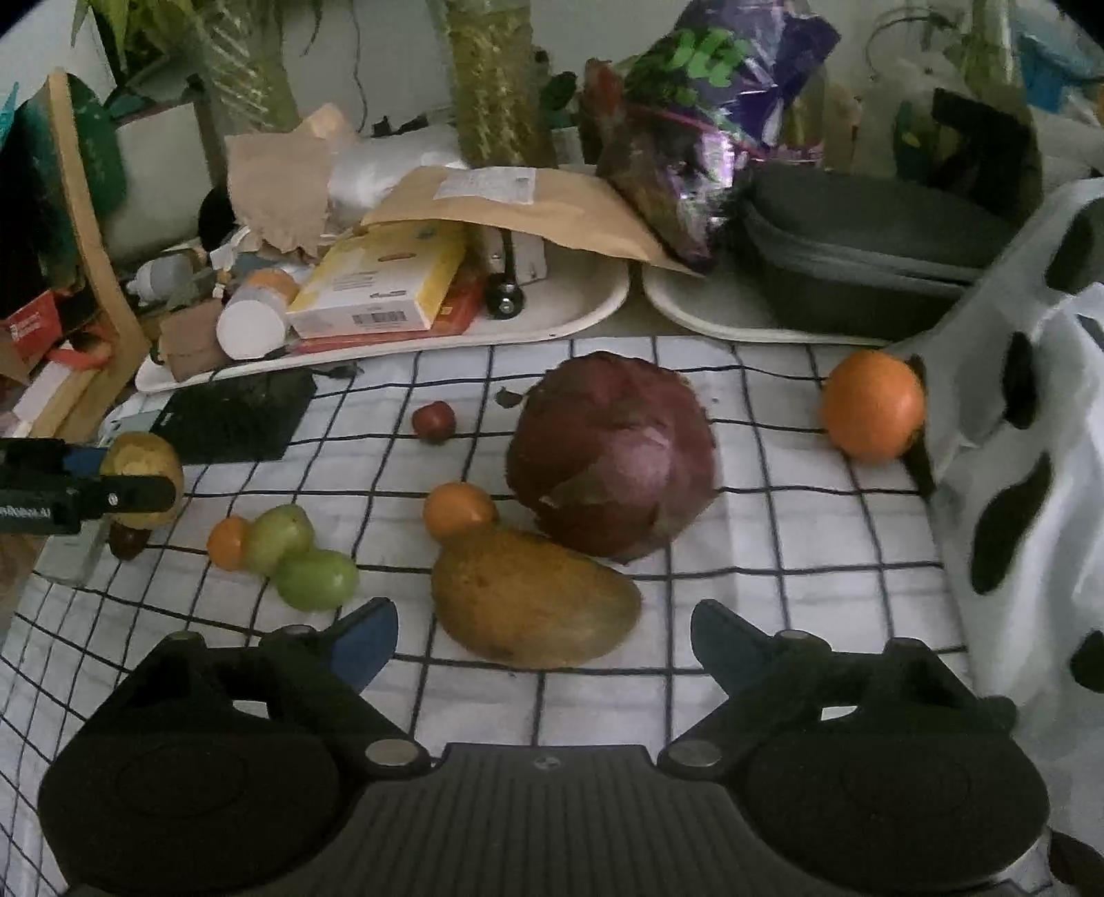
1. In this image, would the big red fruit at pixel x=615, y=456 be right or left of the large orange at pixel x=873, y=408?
left
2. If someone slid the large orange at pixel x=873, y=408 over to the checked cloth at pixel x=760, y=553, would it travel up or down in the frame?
down
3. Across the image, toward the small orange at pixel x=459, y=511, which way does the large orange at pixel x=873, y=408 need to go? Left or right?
left
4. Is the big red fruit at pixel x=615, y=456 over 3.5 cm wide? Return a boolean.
true
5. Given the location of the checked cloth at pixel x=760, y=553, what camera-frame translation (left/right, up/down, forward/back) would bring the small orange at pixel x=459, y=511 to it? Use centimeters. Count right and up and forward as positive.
+12.1, -1.7, -1.1
